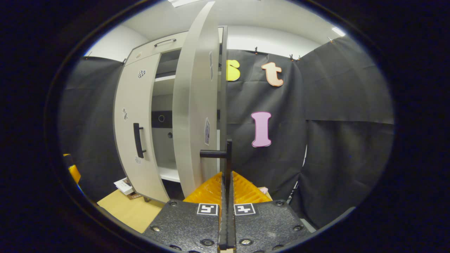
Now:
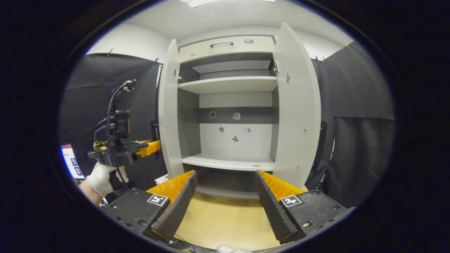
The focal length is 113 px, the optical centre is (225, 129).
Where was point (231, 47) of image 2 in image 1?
[172, 44]
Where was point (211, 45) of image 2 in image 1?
[155, 45]
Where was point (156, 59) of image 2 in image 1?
[124, 60]
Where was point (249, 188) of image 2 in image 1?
hidden
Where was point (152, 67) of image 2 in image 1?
[118, 68]
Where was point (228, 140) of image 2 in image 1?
hidden
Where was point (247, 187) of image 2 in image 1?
hidden
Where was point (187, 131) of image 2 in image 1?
hidden
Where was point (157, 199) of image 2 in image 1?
on the gripper
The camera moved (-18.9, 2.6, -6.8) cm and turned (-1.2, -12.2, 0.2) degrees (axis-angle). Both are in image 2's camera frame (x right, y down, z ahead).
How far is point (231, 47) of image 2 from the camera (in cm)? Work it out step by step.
Match in image 1: (172, 44)
Lens distortion: too large to triangulate
Estimated depth ~ 40.8 cm
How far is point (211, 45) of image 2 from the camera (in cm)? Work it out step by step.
Match in image 1: (155, 45)
Lens distortion: too large to triangulate
Estimated depth ~ 42.0 cm
